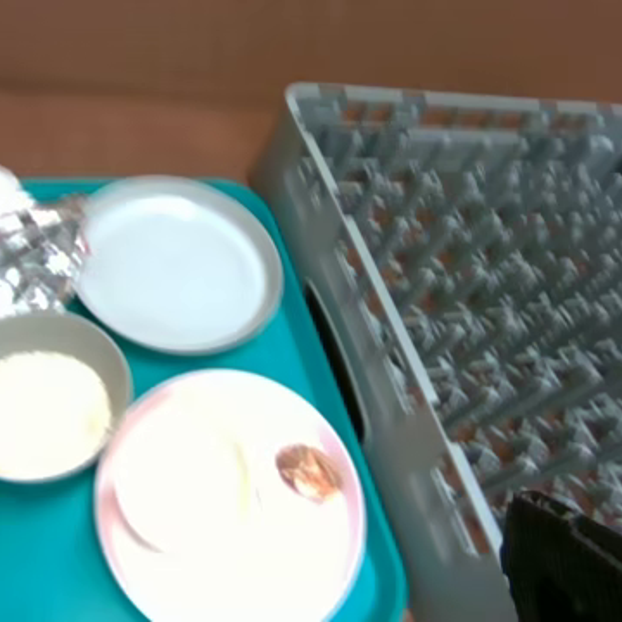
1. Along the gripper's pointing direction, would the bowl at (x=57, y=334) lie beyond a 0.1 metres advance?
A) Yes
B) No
A
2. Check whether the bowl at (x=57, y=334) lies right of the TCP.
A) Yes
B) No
B
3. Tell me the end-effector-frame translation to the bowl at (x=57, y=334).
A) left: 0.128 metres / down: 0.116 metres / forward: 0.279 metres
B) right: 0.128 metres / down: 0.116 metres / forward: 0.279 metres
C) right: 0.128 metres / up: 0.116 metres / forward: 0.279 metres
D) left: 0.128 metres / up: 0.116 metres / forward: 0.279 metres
A
